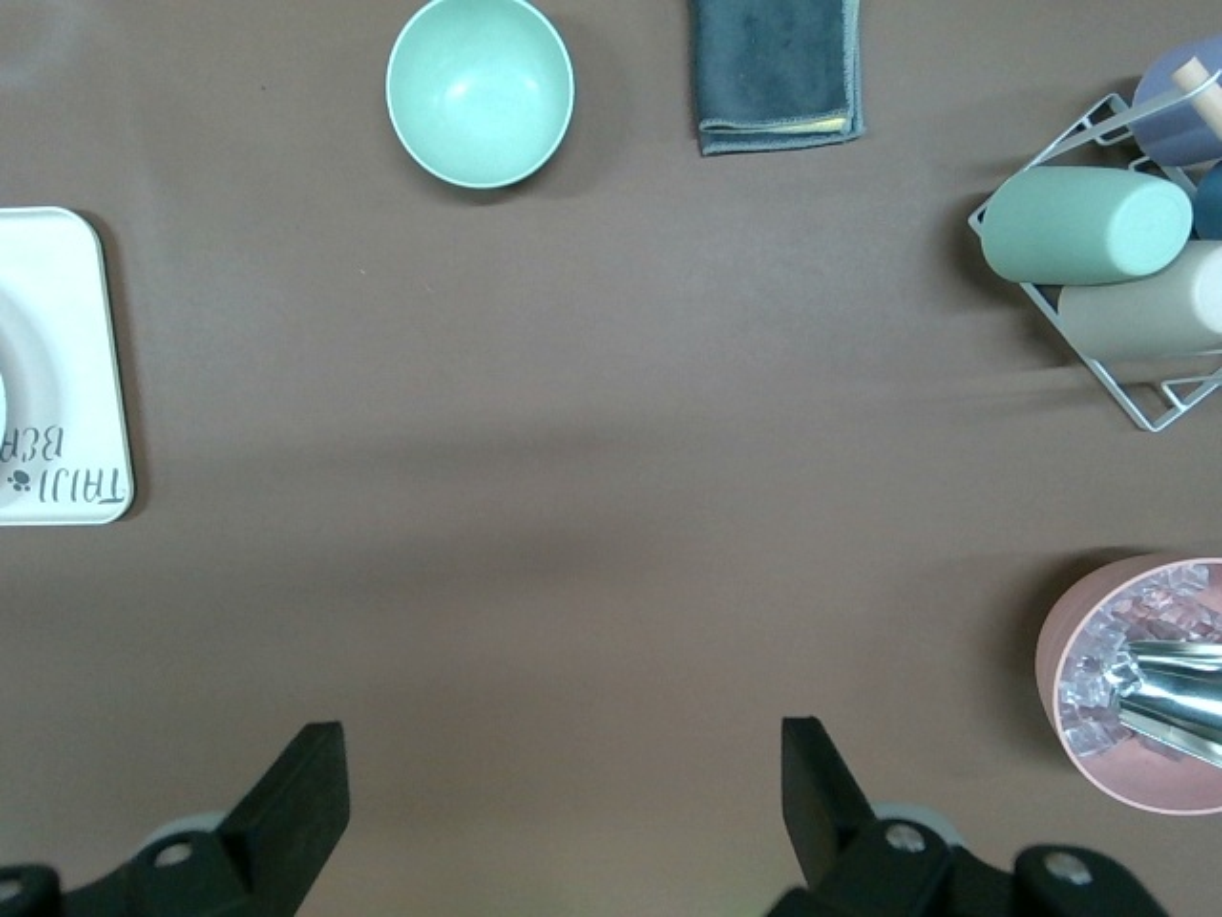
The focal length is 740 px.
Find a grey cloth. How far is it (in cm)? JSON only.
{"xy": [774, 62], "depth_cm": 55.0}
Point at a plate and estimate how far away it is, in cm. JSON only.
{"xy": [65, 463], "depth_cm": 64.0}
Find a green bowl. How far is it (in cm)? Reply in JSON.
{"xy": [482, 67], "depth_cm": 55.9}
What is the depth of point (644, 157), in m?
0.576
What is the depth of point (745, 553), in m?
0.624
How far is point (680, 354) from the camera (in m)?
0.599
